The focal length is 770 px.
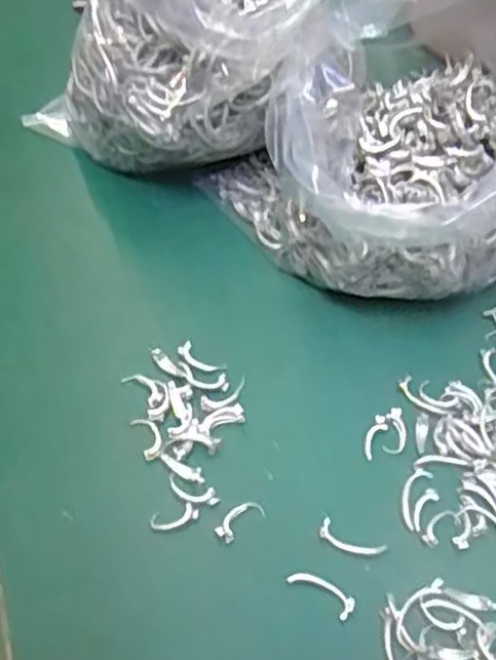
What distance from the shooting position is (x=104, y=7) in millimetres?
382

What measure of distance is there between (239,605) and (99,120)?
252mm

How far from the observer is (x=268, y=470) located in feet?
1.133

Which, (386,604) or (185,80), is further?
(185,80)

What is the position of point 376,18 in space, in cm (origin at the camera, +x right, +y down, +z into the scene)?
(6.0, -14.5, 36.9)

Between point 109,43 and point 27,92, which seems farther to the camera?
point 27,92

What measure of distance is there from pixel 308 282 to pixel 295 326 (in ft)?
0.091

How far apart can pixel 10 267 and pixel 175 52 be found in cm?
13.3

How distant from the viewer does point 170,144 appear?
0.391 m

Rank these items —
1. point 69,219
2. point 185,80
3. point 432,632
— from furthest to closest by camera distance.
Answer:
point 69,219 > point 185,80 > point 432,632

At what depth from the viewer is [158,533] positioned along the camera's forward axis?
33.0 centimetres

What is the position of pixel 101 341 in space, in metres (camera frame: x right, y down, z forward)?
(-0.072, 0.006, 0.380)

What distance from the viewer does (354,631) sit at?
306 mm

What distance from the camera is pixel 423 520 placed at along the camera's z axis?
13.08 inches

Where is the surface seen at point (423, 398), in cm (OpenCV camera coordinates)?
(8.4, 3.3, 36.5)

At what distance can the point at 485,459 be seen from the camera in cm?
34.4

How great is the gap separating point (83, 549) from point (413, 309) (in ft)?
0.655

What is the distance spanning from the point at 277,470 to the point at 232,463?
0.068ft

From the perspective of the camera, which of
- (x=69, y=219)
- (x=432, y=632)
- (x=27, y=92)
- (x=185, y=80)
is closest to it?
(x=432, y=632)

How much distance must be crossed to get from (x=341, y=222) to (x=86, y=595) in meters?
0.187

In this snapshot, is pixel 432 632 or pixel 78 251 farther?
pixel 78 251

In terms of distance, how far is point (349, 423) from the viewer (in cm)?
35.9

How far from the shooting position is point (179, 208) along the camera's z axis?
0.428 m
